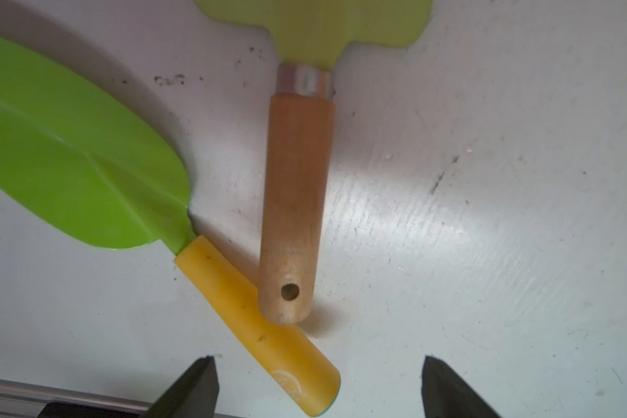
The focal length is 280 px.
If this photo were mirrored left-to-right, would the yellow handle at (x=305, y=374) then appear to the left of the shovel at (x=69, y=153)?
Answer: yes
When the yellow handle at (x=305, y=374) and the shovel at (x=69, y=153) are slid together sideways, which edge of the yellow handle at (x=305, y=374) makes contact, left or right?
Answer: left
